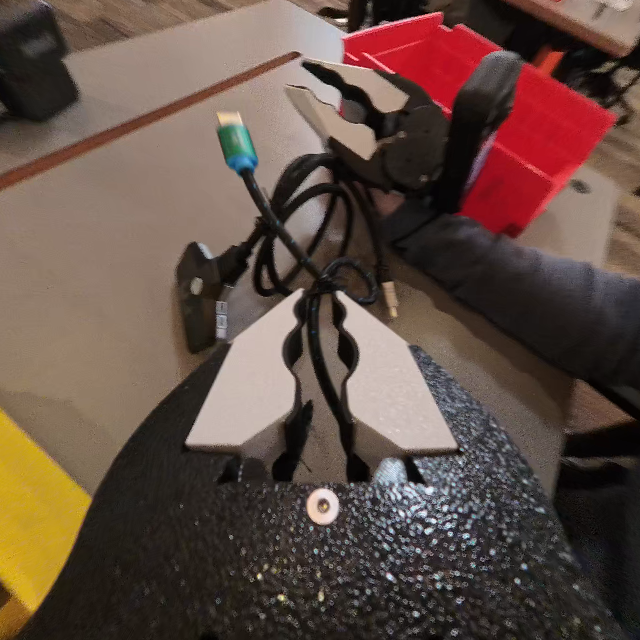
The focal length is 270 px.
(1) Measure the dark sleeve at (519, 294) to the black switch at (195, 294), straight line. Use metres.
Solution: 0.296 m
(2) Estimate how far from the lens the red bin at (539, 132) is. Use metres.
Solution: 0.380 m
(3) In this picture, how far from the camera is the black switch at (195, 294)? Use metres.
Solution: 0.216 m
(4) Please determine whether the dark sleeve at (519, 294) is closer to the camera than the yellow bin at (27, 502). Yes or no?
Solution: No
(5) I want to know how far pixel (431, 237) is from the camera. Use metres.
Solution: 0.275 m
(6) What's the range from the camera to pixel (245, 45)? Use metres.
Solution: 0.462 m
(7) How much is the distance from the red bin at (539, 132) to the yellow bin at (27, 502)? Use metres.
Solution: 0.622 m
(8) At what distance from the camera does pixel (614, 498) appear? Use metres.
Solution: 0.261 m
